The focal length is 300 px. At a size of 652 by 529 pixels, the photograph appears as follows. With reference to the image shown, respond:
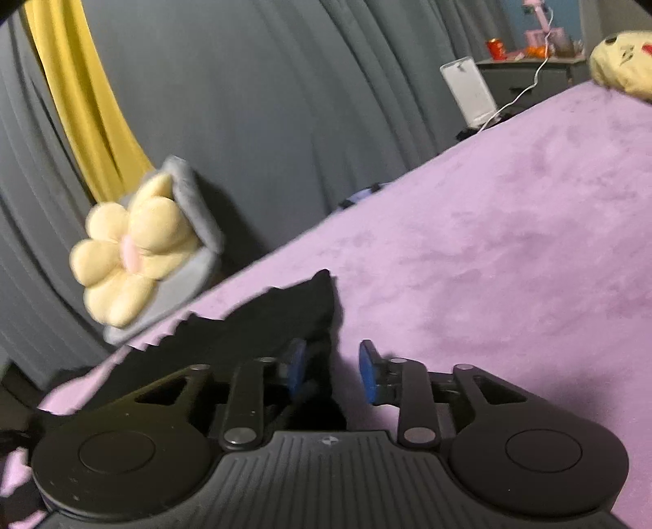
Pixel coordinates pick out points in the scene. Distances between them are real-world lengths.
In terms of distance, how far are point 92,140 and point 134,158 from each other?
0.644 ft

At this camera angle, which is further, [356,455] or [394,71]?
[394,71]

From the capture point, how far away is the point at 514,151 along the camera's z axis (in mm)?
291

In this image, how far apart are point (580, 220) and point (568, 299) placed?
0.083 m

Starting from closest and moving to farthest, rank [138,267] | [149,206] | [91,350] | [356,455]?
[356,455], [149,206], [138,267], [91,350]

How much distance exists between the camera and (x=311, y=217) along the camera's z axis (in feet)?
3.540

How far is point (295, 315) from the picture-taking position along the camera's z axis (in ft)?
0.752

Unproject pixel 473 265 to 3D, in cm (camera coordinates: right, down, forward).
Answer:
(10.3, -0.9, 20.1)

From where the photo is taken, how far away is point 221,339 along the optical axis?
0.262 meters

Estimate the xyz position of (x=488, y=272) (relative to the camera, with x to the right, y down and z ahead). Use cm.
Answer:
(11.0, -0.4, 19.0)

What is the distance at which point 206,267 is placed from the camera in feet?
2.282

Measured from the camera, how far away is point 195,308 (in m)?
0.390

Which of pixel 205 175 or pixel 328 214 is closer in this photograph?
pixel 205 175

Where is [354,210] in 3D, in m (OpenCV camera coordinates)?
(0.032, -0.086, 0.381)

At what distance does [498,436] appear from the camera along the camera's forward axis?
52 mm

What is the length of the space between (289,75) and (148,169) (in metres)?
0.607

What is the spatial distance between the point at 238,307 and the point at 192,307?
0.505 feet

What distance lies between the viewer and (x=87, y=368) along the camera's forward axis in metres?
1.108

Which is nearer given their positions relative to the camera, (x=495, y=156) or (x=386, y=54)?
(x=495, y=156)

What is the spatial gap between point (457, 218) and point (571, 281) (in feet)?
0.403

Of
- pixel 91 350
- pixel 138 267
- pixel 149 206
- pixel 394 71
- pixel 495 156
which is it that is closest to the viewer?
pixel 495 156

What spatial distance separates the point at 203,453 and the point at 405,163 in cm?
118.3

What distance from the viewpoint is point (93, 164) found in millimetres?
808
